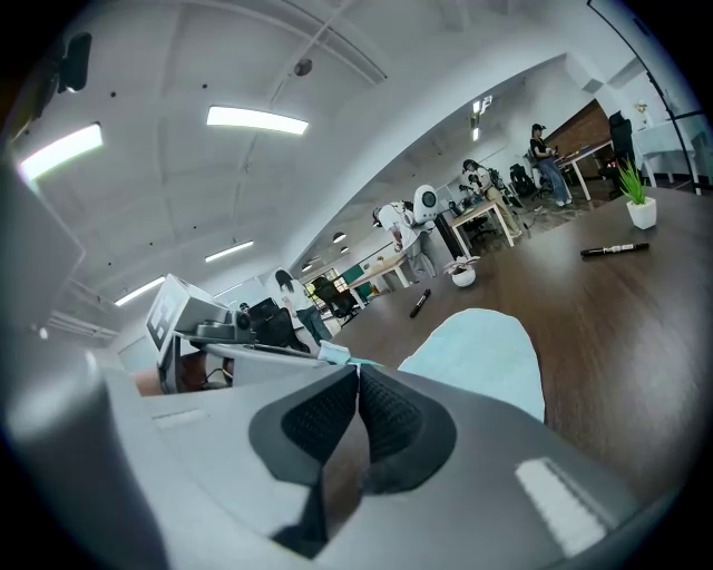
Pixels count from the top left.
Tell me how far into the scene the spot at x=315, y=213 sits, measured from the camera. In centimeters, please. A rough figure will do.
It's about 358 centimeters away.
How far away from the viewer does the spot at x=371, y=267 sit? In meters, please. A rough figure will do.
About 2.57 meters.
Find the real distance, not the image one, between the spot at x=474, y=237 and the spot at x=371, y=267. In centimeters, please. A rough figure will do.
I get 250 centimeters.
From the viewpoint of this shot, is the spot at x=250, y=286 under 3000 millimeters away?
no
